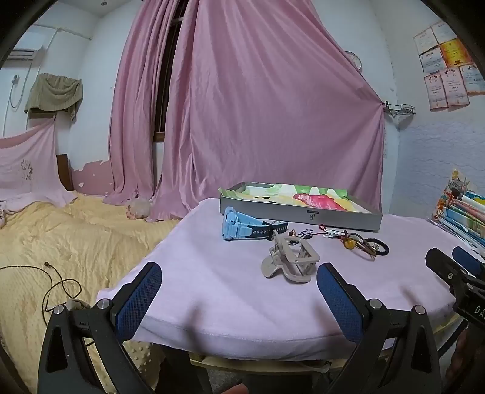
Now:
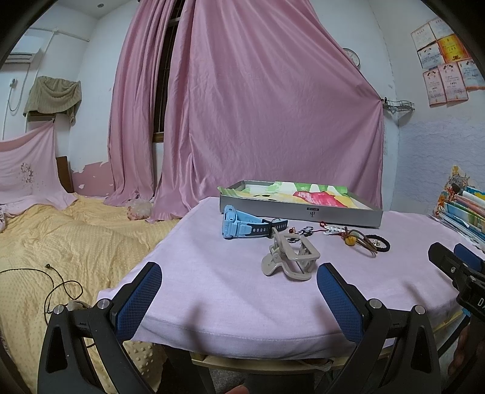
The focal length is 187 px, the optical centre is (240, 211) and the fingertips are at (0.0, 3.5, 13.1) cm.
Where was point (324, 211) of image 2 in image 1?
[324, 214]
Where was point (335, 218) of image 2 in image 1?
[334, 221]
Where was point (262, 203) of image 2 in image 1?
[262, 205]
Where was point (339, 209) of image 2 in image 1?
[338, 213]
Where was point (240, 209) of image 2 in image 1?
[240, 211]
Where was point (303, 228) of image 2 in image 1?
[303, 231]
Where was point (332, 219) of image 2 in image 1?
[332, 222]
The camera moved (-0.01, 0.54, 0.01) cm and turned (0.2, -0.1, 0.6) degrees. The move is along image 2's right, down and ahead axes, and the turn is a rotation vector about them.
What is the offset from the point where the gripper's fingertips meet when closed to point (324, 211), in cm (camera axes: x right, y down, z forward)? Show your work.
Match in image 1: (324, 214)
Lens distortion: small
Without the rotation = (324, 214) rotated by (-0.2, 0.1, -0.6) degrees = (324, 214)
Parallax in y = 214 − 211 = 3 px, too small to triangulate
Estimated depth ≈ 32.2 cm
Right of the camera ≈ 15.8 cm
Down from the camera ≈ 0.0 cm
Offset = (right, down, depth) − fingertips = (15.8, 0.0, 32.2) − (0.0, 3.5, 13.1) = (15.8, -3.5, 19.1) cm
Between the fingers? no
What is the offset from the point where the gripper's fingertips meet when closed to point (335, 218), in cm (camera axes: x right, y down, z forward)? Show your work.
Match in image 1: (334, 221)
Lens distortion: small
Without the rotation = (334, 221) rotated by (-0.2, 0.1, -0.6) degrees = (335, 221)
Parallax in y = 221 − 218 = 3 px, too small to triangulate
Estimated depth ≈ 32.3 cm
Right of the camera ≈ 18.1 cm
Down from the camera ≈ 1.3 cm
Offset = (right, down, depth) − fingertips = (18.1, 1.3, 32.3) − (0.0, 3.5, 13.1) = (18.1, -2.2, 19.2) cm
Between the fingers? no
